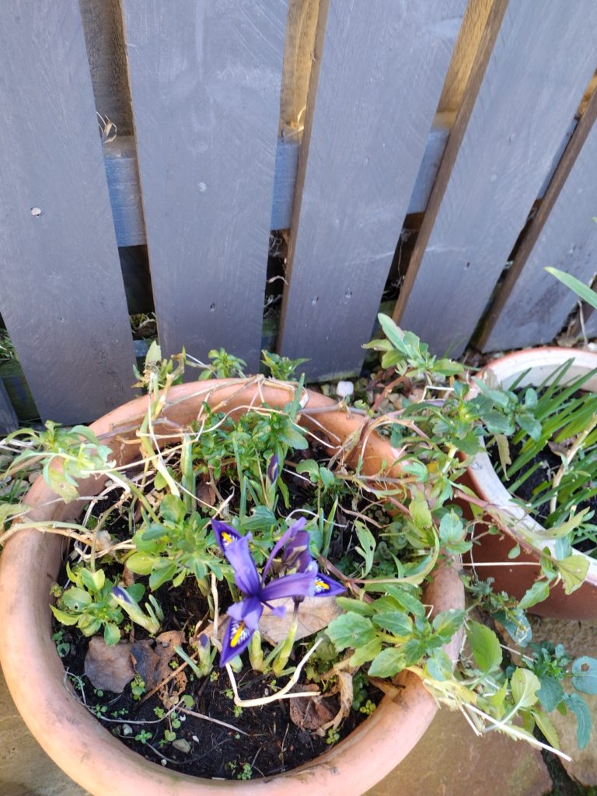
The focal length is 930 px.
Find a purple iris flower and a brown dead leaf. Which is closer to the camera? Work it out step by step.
Purple iris flower: pixel (258, 585), depth ≈ 52.3 cm
Brown dead leaf: pixel (306, 618), depth ≈ 59.6 cm
Comparison: 52.3 < 59.6
Answer: purple iris flower
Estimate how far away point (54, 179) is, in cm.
64.6
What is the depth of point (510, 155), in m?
0.75
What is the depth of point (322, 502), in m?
0.67
